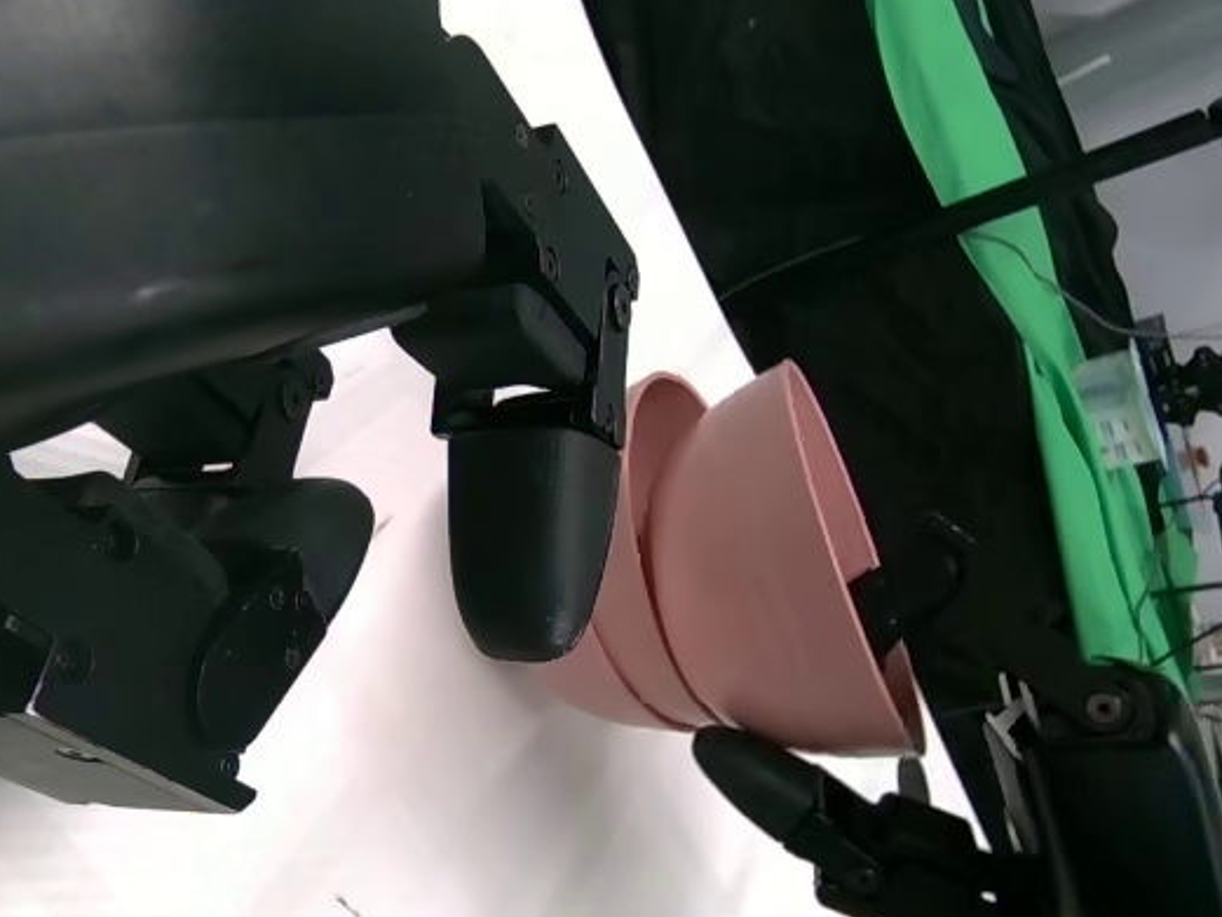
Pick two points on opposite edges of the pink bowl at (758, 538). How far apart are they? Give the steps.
True size ≈ 10.5 cm
Edges: (713, 408), (818, 751)
Apparent size = √((818 − 713)² + (751 − 408)²) = 359 px
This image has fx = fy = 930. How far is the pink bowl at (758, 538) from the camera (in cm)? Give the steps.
Depth = focal length × true size ÷ apparent size = 930 × 10.5 ÷ 359 = 27.2 cm
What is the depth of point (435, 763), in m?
0.295
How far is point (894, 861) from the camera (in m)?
0.254
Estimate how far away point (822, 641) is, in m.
0.243
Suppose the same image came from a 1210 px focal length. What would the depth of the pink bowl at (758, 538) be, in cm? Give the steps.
Depth = focal length × true size ÷ apparent size = 1210 × 10.5 ÷ 359 = 35.4 cm
